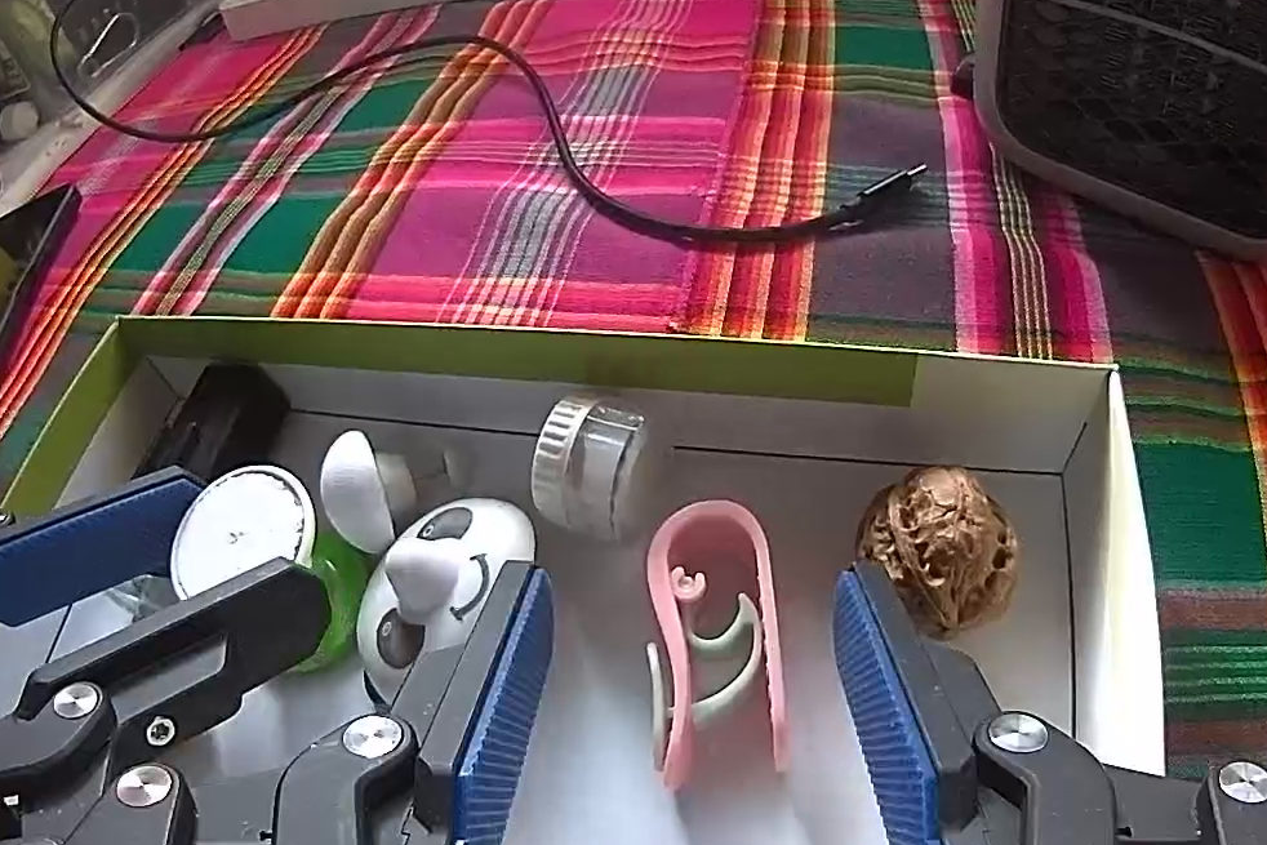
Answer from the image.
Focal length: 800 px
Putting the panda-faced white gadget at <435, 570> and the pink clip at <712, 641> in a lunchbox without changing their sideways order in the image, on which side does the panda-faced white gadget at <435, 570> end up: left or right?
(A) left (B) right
A
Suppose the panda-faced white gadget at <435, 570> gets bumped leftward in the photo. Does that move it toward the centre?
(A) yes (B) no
B
